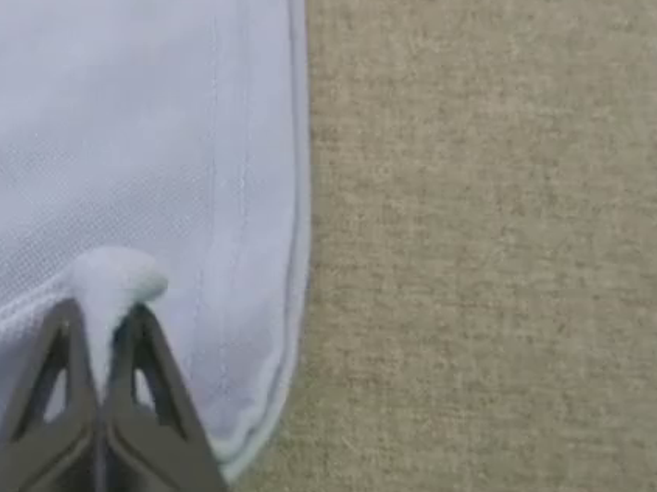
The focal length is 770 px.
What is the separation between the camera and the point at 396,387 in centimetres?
15.5

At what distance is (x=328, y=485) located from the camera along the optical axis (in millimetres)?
145

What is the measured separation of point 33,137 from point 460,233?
3.60 inches

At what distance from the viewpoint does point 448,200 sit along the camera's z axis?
174mm

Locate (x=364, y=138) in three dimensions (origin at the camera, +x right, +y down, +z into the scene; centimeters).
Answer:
(0.7, -2.3, 17.6)

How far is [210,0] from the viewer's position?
185 mm

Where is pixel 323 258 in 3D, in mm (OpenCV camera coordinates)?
(-1, 3, 162)

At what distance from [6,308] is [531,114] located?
124 millimetres

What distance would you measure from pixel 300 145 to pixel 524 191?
48mm

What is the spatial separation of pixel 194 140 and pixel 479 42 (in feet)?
0.243

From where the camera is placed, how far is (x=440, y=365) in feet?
0.521

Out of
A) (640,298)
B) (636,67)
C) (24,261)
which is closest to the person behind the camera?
(24,261)

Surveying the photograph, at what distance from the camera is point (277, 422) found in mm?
145

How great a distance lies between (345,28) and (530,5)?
1.89 inches

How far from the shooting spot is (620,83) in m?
0.201

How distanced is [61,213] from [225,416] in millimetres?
52

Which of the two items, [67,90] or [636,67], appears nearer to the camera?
[67,90]

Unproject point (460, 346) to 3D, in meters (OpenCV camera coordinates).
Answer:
(0.024, 0.019, 0.161)

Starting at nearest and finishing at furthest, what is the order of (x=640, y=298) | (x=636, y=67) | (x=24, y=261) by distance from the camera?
(x=24, y=261), (x=640, y=298), (x=636, y=67)

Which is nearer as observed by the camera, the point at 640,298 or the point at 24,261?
the point at 24,261

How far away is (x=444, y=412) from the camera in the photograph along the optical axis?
15.5 cm

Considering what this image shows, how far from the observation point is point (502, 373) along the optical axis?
0.529ft
